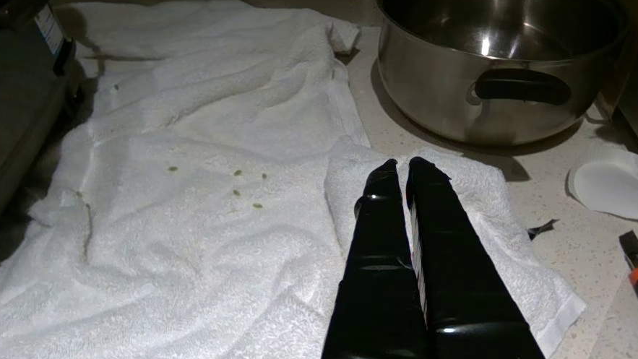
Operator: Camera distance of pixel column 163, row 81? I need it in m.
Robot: Close to 0.544 m.
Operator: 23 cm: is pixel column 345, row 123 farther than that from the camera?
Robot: Yes
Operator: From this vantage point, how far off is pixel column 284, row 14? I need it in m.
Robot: That's 0.633 m.
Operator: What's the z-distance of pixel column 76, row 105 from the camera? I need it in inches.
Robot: Roughly 20.4 in.
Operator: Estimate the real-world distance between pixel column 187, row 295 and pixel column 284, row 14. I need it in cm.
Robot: My estimate is 41.6 cm.
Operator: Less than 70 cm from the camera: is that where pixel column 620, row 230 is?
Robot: Yes
